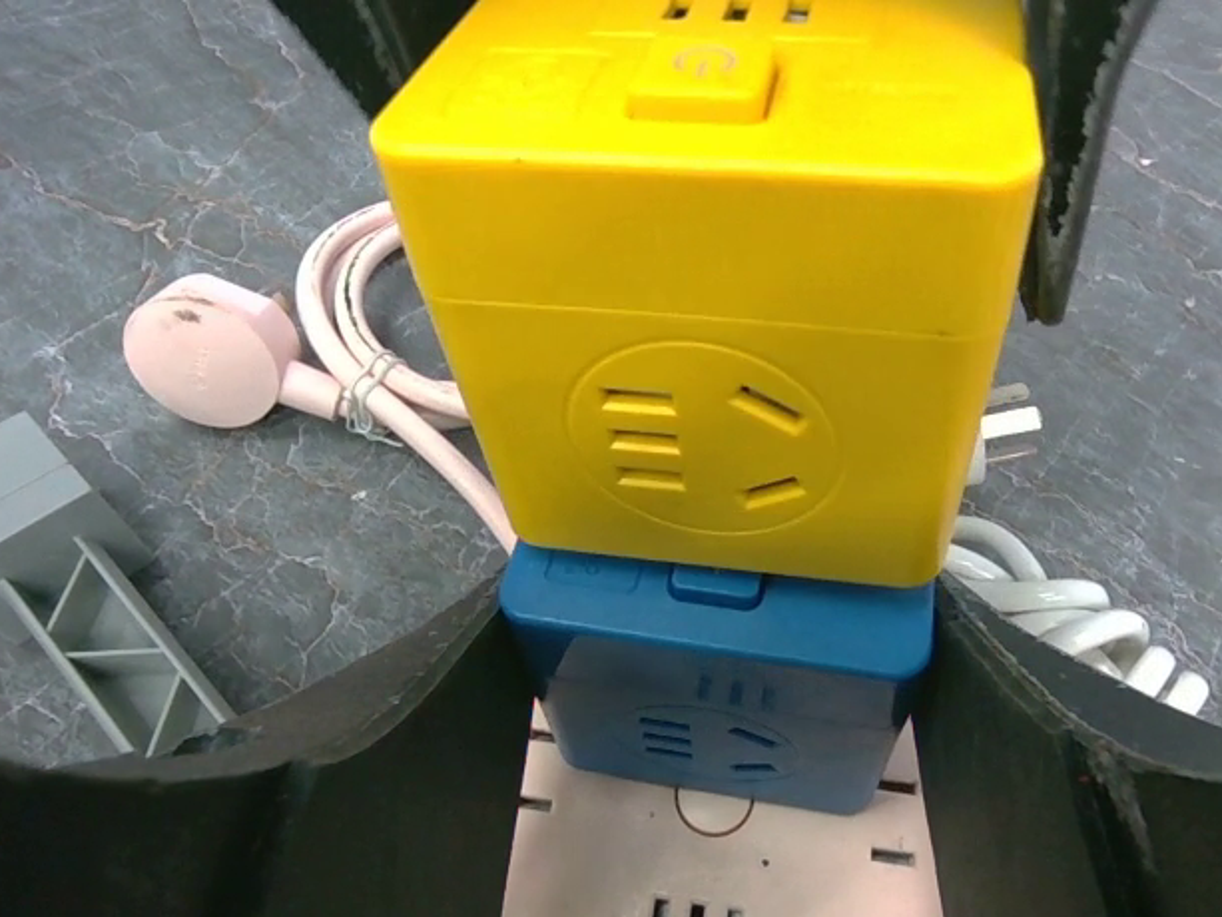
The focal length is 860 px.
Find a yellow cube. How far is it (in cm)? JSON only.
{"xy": [708, 184], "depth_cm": 7.0}
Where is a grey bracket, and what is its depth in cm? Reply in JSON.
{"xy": [16, 543], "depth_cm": 17.4}
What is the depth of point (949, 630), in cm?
11.4
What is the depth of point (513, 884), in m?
0.16
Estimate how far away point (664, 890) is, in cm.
15.6
